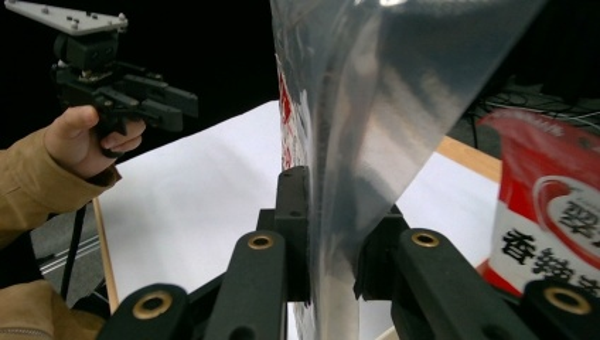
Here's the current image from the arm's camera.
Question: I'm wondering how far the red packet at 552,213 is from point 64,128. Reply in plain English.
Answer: The red packet at 552,213 lies at a distance from point 64,128 of about 443 mm.

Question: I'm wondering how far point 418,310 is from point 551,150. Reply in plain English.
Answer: Point 418,310 lies at a distance from point 551,150 of about 201 mm.

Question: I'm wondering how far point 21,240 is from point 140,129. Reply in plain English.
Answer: Point 21,240 lies at a distance from point 140,129 of about 327 mm.

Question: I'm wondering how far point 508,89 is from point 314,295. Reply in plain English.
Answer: Point 508,89 lies at a distance from point 314,295 of about 2351 mm.

